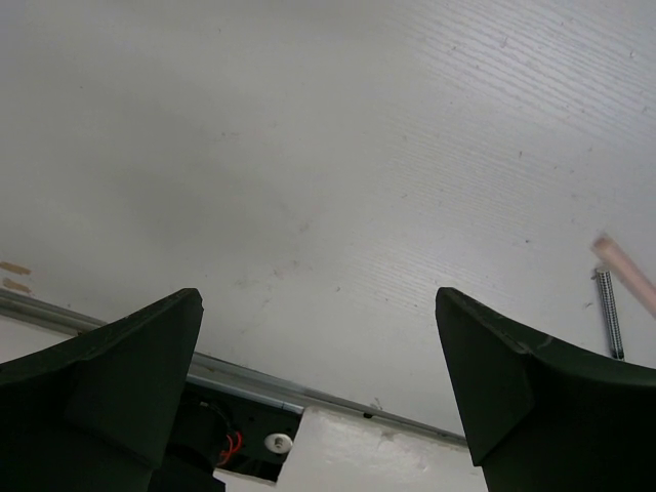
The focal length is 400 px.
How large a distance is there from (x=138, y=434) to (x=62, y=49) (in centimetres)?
30.7

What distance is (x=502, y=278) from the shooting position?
0.346 m

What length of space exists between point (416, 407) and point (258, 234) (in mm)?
237

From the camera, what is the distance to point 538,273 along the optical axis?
34.2cm

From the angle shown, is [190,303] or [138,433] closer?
[138,433]

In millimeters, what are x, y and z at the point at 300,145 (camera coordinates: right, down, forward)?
(-23, -82, 309)

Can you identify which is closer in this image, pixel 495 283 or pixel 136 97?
pixel 136 97

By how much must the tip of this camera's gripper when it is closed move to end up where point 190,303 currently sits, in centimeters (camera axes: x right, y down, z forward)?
(-4.4, 0.2, -0.9)

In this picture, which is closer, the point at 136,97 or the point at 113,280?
the point at 136,97

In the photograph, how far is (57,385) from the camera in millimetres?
74

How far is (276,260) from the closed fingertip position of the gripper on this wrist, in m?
0.204

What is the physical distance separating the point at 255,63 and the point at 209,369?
0.285 metres

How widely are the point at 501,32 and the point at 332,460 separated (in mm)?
429

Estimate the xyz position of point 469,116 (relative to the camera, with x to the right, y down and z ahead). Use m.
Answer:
(0.103, -0.100, 0.295)

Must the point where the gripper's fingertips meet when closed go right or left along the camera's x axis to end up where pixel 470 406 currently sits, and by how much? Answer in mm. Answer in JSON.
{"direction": "right", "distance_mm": 46}

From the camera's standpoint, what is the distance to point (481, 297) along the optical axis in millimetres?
354

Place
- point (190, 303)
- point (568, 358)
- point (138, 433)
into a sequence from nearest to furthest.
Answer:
point (568, 358) < point (138, 433) < point (190, 303)

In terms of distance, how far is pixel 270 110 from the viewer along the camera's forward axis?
0.986ft

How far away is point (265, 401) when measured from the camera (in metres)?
0.411

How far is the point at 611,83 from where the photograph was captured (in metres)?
0.282

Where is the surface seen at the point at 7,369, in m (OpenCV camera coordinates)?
(-0.062, 0.023, 0.076)

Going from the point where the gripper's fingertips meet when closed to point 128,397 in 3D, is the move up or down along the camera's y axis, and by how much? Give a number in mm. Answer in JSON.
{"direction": "down", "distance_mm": 20}

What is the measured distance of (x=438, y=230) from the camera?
0.331 metres

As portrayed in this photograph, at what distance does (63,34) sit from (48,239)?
0.556 feet

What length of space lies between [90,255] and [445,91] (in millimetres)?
328

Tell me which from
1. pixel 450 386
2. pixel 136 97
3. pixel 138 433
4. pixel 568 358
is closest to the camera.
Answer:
pixel 568 358

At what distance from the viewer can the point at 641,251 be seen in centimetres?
33.0
